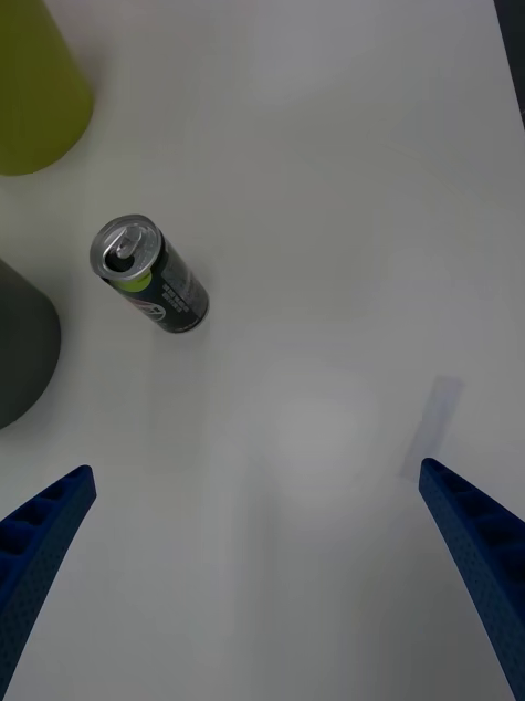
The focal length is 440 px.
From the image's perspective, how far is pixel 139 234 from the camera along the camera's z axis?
296 millimetres

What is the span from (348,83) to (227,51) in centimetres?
14.6

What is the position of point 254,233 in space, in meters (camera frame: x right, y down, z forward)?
(-0.007, -0.105, 0.393)

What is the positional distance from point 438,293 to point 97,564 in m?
0.344

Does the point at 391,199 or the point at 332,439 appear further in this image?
the point at 391,199

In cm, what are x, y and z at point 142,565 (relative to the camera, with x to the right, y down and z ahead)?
(-9.3, 16.6, 33.3)

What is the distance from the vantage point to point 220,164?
42.5cm

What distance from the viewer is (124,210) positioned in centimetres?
43.7

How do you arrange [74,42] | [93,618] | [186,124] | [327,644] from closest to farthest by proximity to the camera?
[327,644]
[93,618]
[186,124]
[74,42]

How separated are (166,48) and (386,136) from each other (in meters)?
0.284

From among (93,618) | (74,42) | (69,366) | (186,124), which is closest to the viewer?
(93,618)

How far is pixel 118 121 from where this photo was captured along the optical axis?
18.69 inches

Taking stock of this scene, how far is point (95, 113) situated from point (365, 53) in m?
0.297

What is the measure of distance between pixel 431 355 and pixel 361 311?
0.208ft

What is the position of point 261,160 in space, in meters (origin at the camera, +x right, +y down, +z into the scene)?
(-0.001, -0.181, 0.415)

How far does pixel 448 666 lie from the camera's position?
27.3cm

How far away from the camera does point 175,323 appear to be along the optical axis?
1.178 feet

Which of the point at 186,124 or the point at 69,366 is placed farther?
the point at 186,124

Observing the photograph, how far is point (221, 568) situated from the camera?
1.047ft

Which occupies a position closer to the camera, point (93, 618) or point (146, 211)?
point (93, 618)

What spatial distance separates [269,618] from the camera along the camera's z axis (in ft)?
0.995

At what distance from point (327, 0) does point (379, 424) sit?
445 mm

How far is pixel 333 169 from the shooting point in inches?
15.52
